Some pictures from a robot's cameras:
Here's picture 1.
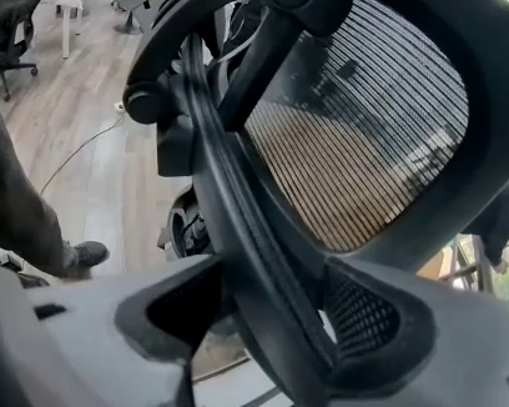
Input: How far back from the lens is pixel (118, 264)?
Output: 33.8 inches
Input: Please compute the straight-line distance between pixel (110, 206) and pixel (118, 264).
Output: 12.4 inches
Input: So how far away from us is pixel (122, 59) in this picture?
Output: 56.5 inches
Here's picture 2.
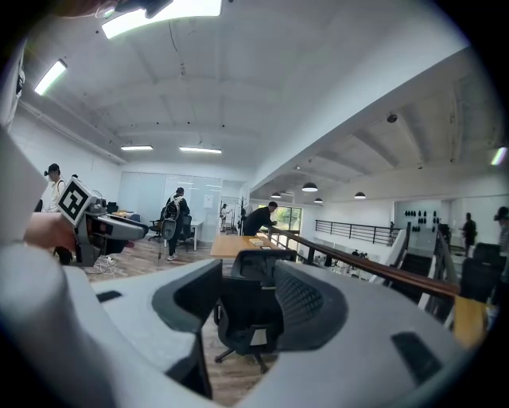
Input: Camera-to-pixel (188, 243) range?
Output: 143.4 inches
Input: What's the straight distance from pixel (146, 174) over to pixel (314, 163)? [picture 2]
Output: 270.0 inches
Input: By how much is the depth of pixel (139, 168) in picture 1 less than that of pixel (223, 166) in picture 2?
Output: 125.3 inches
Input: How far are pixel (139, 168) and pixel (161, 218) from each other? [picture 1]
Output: 14.6 inches
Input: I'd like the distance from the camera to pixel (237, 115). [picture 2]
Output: 109.9 inches
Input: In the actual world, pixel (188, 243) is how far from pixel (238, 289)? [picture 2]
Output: 151.6 inches
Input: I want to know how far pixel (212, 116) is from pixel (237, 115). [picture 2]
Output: 27.1 inches
